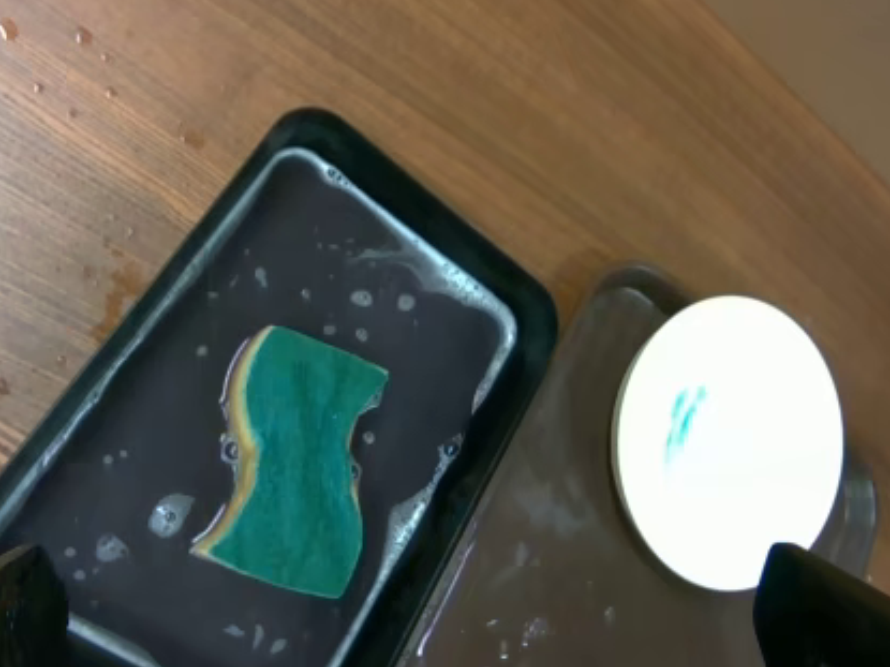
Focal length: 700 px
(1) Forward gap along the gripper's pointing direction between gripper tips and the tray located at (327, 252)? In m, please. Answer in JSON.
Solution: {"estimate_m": 0.286}
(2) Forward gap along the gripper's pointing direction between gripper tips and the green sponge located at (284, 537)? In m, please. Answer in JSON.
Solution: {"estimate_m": 0.194}
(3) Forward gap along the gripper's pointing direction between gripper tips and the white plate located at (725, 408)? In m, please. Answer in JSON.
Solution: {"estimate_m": 0.328}
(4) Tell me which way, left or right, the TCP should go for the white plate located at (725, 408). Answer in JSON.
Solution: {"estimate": "right"}
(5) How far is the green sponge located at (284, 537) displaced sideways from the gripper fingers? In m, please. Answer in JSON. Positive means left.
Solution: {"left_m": 0.062}
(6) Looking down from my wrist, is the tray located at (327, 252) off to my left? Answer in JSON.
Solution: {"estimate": true}
